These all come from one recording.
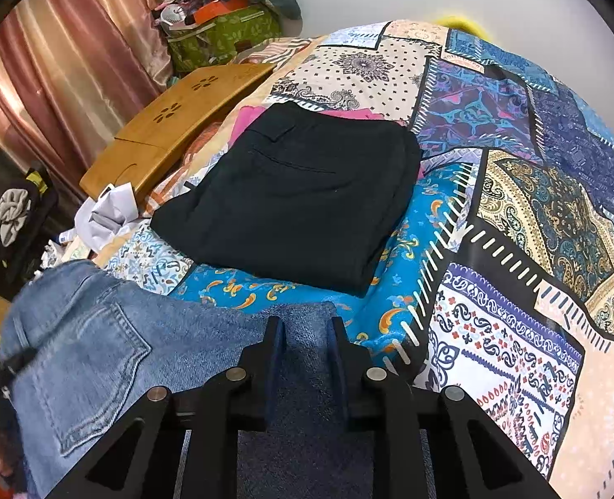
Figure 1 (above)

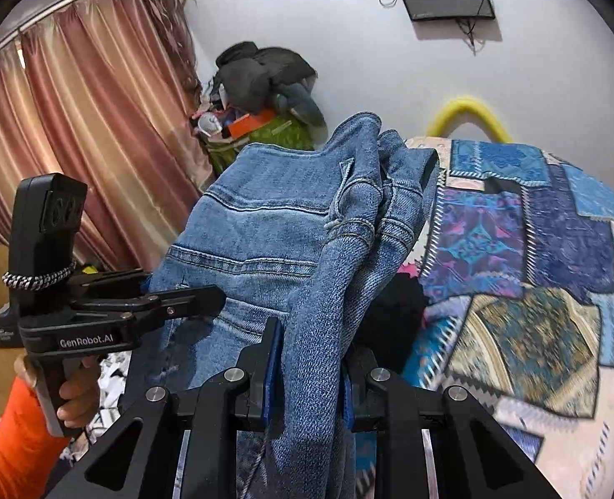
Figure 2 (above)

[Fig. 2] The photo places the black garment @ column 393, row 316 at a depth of 13 inches.
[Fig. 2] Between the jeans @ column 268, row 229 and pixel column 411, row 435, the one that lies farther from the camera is the jeans @ column 268, row 229.
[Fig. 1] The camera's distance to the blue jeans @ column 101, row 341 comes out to 5 inches.
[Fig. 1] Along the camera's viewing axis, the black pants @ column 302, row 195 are 9 inches out.
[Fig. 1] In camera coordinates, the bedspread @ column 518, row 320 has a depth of 5 inches.
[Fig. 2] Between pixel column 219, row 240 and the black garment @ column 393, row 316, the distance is 10 inches.
